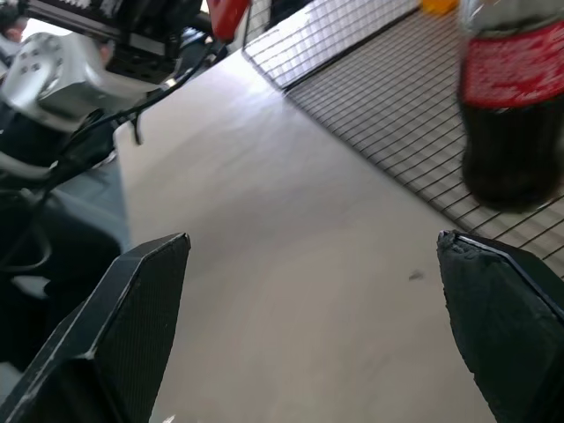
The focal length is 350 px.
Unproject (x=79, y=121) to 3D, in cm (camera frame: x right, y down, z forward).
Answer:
(-16.1, -7.1, 27.7)

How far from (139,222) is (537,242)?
1.162ft

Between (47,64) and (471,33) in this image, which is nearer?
(471,33)

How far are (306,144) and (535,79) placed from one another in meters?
0.215

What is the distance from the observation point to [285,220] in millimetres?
293

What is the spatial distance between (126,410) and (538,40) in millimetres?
193

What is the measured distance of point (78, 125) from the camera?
0.282 metres

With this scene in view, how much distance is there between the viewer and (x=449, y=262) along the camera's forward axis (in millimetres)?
91

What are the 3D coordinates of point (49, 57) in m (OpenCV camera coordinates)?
(-0.166, -0.109, 0.246)

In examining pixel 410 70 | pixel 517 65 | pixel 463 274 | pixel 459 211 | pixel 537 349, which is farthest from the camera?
pixel 410 70

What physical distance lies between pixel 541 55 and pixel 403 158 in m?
0.137

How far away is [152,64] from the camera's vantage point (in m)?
0.206

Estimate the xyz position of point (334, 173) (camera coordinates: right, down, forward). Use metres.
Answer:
(0.048, -0.032, 0.306)

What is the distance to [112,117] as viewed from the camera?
28.3cm

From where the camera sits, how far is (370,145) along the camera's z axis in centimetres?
30.9

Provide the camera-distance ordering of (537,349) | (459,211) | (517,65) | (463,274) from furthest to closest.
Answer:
(459,211) → (517,65) → (463,274) → (537,349)

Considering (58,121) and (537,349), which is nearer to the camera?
(537,349)

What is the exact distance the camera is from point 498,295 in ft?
0.231

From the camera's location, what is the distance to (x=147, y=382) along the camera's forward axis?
0.069 metres

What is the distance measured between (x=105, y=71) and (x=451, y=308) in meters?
0.241

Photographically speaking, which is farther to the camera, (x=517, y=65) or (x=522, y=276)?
(x=517, y=65)

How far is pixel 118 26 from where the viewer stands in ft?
0.625

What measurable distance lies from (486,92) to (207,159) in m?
0.308
